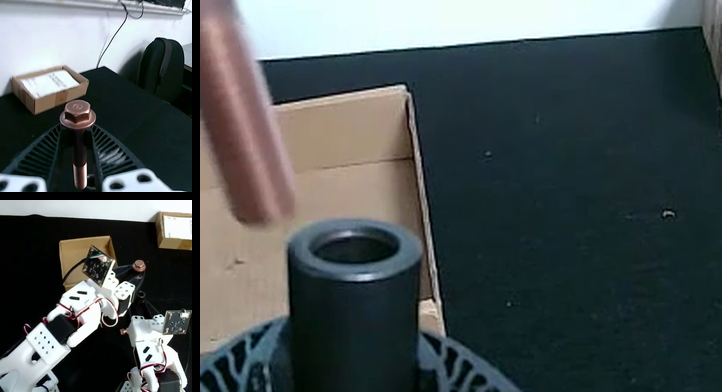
What's the as-the-crow-flies distance from the black sleeve at 353,301 to the held bolt at 218,64? Use millimeters.
Answer: 38 millimetres
What's the as-the-crow-flies distance from the spot at pixel 702,239 to the spot at pixel 235,321? Use millimeters.
Answer: 207 millimetres
What's the as-the-crow-flies distance from the spot at pixel 478,385 to the spot at pixel 689,336? Use millimeters.
Answer: 227 millimetres
What's the as-the-crow-flies distance from the spot at pixel 492,55 to the spot at pixel 441,55? Use millimeters.
Answer: 31 millimetres
The spot at pixel 689,336: how much farther than the black sleeve at 353,301? Use millimeters.
Answer: 215 millimetres
Taking 200 millimetres as the threshold, is the held bolt at 218,64 beyond it from the camera?
Answer: No
